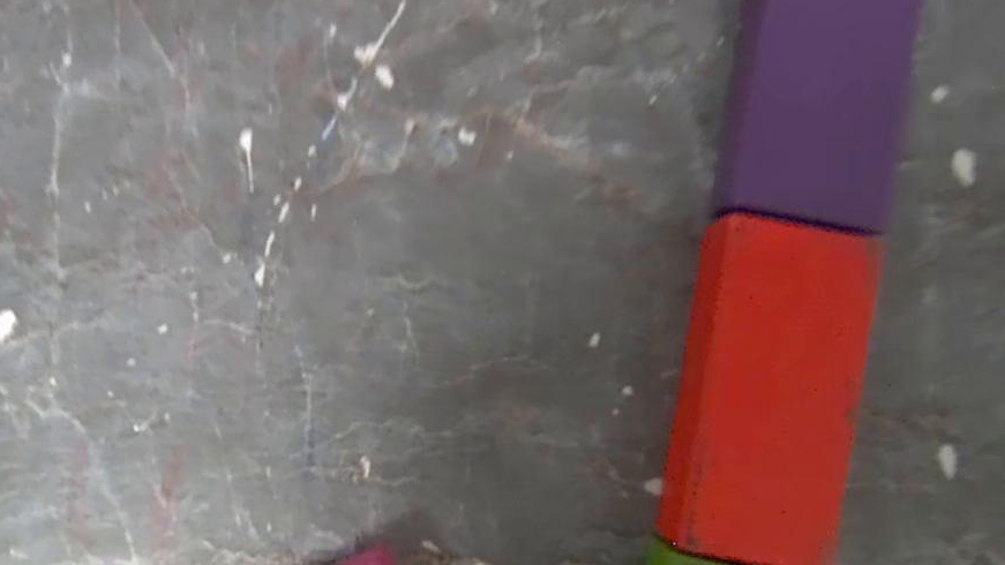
To pick up the red block seen at (x=792, y=279), how wide is it across? A rough figure will do. Write numbers in words. Three centimetres
How much distance separates the camera from the red block seen at (x=792, y=279)? A rough figure will do. Write numbers in words. Fourteen centimetres
